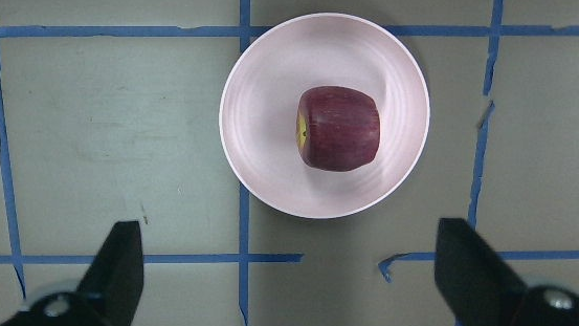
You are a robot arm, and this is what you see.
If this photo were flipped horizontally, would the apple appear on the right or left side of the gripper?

left

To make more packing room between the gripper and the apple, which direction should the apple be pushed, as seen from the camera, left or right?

right

